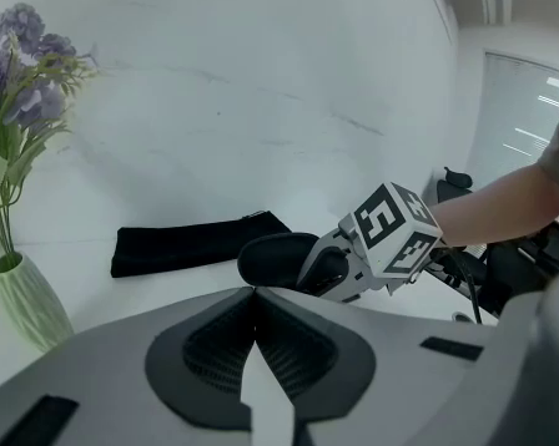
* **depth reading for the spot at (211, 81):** 0.256 m
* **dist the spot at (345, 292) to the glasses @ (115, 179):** not found
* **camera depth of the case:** 0.311 m
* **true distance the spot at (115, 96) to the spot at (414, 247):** 0.442 m
